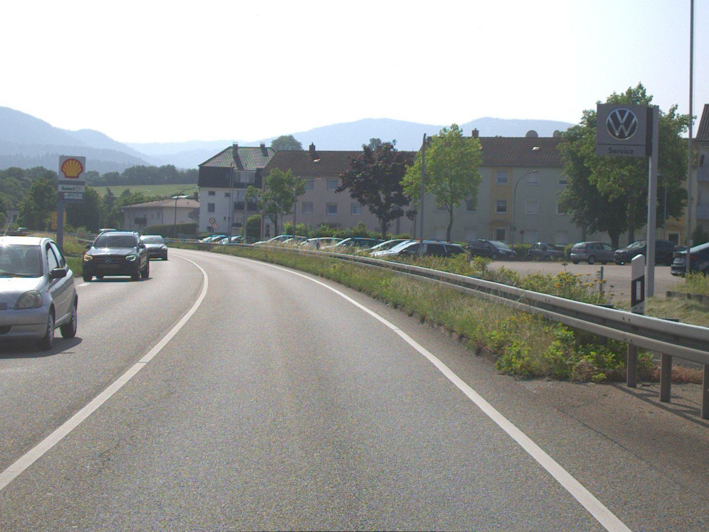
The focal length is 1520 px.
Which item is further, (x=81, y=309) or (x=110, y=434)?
(x=81, y=309)

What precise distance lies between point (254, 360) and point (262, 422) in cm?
632

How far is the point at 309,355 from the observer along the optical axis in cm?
1964

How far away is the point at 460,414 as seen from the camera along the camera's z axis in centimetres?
1332

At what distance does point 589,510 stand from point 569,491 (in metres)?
0.63

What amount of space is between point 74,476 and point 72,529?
1.80 metres

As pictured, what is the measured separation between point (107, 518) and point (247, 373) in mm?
8783

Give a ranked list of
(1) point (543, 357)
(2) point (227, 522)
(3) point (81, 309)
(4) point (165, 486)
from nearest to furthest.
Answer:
(2) point (227, 522)
(4) point (165, 486)
(1) point (543, 357)
(3) point (81, 309)

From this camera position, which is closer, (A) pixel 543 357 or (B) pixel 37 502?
(B) pixel 37 502

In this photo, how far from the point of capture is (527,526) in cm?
810

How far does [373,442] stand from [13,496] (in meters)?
3.30

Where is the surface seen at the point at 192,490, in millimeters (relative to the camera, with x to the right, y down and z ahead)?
(-986, 1363, 9247)

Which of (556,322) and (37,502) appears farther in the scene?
(556,322)

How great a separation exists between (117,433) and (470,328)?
10.6 metres

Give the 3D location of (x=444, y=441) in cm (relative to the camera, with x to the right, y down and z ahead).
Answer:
(68, 133, 1157)

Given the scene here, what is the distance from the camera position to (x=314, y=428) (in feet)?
40.0

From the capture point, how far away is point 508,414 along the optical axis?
13257 mm

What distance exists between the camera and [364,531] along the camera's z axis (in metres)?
7.92

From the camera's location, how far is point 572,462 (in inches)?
408

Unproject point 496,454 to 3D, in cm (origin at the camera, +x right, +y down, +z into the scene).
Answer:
(102, 134, 1092)

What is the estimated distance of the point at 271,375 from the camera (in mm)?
16888

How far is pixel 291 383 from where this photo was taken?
15899 millimetres

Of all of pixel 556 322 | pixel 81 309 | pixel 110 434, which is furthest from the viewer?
pixel 81 309
